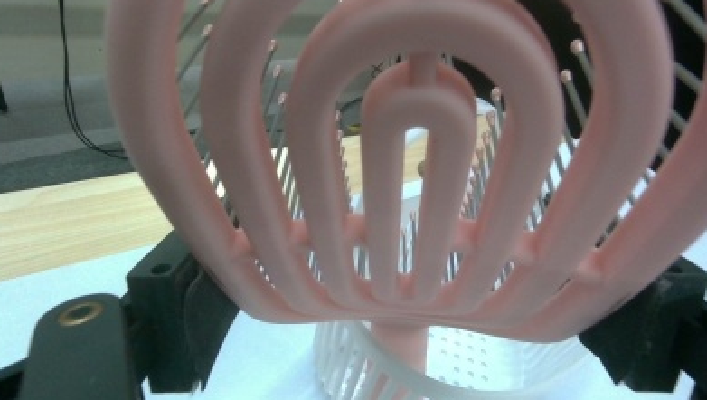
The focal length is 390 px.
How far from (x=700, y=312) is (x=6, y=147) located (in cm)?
159.6

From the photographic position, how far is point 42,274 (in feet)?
0.718

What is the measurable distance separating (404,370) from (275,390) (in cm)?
10.2

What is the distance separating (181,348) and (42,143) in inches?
59.71

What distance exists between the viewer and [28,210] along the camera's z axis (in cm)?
27.3

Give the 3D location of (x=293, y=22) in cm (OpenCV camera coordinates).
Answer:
(-20.9, -62.3, 136.6)

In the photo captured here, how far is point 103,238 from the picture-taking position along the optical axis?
26.8 centimetres

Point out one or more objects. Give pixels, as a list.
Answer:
- pink hairbrush [407, 158]

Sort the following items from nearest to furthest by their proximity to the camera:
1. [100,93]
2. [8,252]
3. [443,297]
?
[443,297]
[8,252]
[100,93]

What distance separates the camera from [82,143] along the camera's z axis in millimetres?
1265

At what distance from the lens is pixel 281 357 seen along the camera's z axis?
0.692ft

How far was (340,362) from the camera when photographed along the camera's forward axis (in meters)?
0.164

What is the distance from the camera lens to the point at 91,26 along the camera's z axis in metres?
1.059

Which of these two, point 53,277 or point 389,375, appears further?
point 53,277

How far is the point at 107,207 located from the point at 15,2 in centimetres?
103.6

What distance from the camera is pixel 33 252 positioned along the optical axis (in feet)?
0.825

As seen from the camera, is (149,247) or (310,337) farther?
(149,247)

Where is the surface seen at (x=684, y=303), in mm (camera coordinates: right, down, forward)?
(53, 16, 62)
